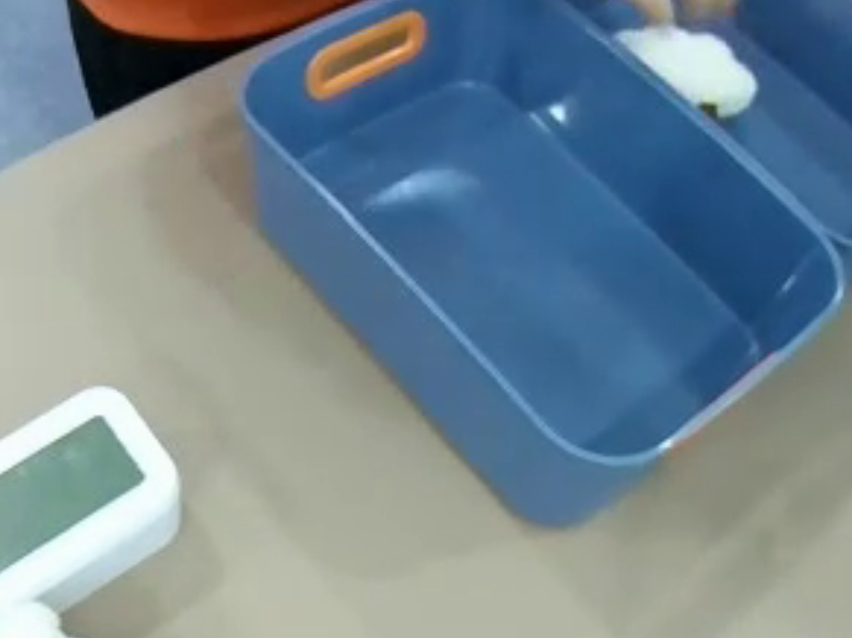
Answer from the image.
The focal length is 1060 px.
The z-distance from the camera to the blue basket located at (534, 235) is 58.6 cm.
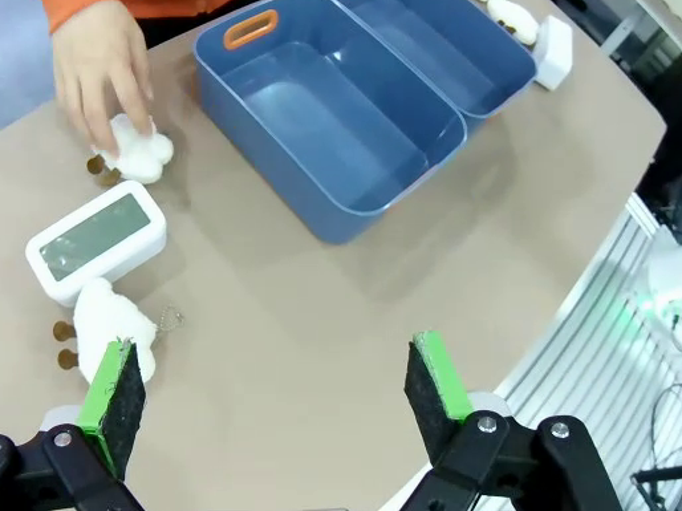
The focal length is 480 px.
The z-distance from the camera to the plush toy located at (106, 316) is 40.5 cm.
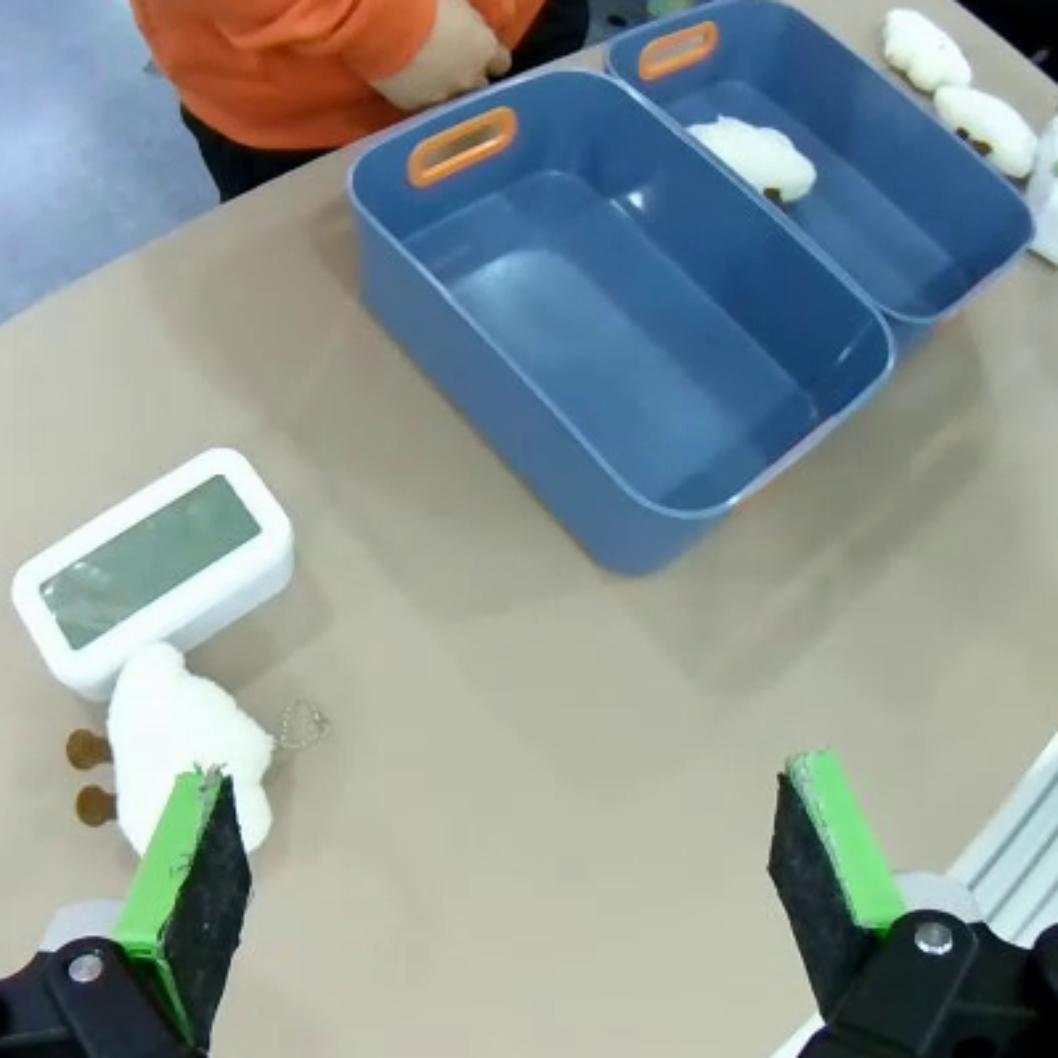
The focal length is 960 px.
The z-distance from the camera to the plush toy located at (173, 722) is 40.5 cm.
